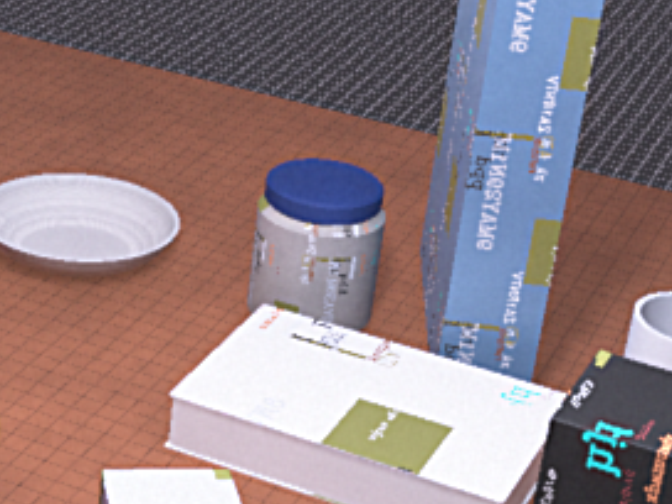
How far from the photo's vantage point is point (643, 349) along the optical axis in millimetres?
1155

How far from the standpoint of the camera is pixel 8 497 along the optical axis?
1.06 meters

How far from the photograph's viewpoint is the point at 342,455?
1.09 m

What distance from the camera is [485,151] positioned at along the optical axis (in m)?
1.15

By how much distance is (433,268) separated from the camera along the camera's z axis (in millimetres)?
1298

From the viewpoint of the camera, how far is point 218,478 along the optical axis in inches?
36.42

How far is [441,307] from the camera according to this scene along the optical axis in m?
1.23

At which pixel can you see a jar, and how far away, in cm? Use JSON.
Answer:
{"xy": [317, 243], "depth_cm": 122.9}

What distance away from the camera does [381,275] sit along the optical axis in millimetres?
1363
